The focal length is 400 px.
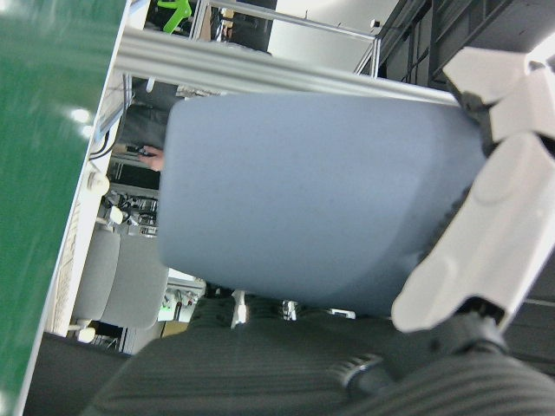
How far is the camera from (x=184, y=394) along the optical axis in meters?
0.08

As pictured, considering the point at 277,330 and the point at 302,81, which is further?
the point at 302,81

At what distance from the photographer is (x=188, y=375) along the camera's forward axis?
86 millimetres

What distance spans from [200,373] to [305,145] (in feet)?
0.19

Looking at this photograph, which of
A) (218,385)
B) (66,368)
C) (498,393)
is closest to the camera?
(498,393)

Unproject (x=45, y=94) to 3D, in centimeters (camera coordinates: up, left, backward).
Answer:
(7.3, 14.7, -25.3)

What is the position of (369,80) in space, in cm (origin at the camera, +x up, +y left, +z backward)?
(19.4, -13.5, -59.5)

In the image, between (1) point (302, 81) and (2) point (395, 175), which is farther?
(1) point (302, 81)

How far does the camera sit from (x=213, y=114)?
0.12 meters

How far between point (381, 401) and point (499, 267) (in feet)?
0.11

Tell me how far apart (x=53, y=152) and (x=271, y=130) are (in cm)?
23.2

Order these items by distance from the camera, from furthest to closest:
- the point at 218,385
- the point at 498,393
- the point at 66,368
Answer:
the point at 66,368 > the point at 218,385 > the point at 498,393

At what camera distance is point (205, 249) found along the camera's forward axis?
0.12 m

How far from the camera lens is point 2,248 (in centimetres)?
23.6

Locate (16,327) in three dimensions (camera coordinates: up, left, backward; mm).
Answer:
(-79, 177, -270)

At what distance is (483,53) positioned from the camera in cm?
9.8

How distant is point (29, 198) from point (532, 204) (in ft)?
0.90

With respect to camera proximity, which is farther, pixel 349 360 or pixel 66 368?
pixel 66 368

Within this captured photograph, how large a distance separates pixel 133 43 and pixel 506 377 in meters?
0.60

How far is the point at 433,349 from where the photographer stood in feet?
0.25

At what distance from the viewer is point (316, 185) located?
0.10m

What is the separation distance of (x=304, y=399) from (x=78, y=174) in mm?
308

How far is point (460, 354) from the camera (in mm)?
69
